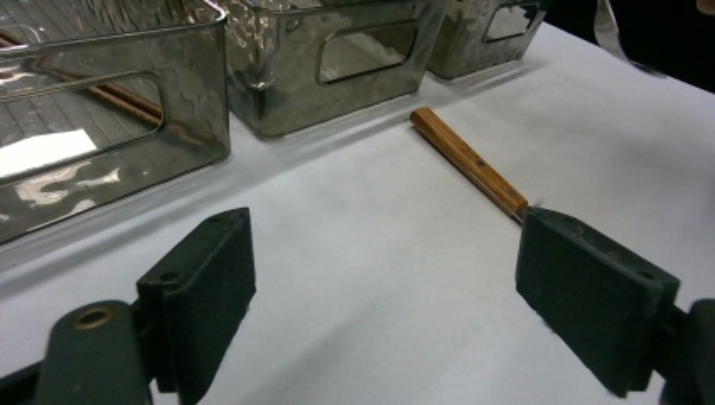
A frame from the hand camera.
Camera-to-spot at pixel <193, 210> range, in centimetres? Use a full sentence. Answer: Seen from the camera, the spot at pixel <193, 210> lies at a depth of 17.8 cm.
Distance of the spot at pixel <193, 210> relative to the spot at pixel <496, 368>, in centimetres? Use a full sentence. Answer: The distance from the spot at pixel <496, 368> to the spot at pixel <193, 210> is 15.5 cm.
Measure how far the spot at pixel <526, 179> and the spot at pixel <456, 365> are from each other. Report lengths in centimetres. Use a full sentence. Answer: distance from the spot at pixel <526, 179> to the spot at pixel <456, 365> is roughly 14.9 cm
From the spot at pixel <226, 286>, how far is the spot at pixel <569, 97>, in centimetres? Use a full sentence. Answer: Measured point to point, the spot at pixel <226, 286> and the spot at pixel <569, 97> are 38.5 cm apart.
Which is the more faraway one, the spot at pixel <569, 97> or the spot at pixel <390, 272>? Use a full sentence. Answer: In terms of distance to the camera, between the spot at pixel <569, 97> and the spot at pixel <390, 272> the larger belongs to the spot at pixel <569, 97>.
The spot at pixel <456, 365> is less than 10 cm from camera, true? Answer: no
